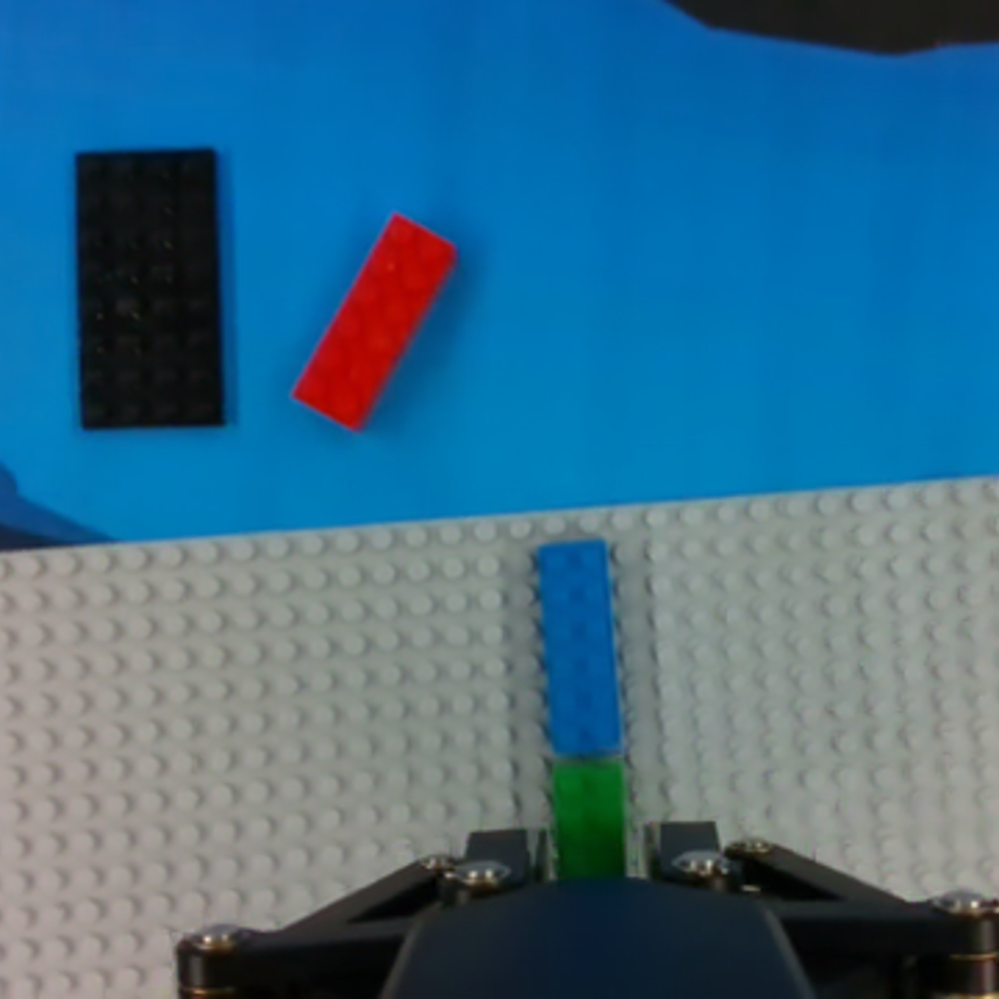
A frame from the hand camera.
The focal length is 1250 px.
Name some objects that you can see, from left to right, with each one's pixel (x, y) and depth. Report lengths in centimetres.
1. black toy brick: [148, 242], 29.1 cm
2. red toy brick: [409, 265], 28.5 cm
3. blue toy brick: [575, 595], 28.2 cm

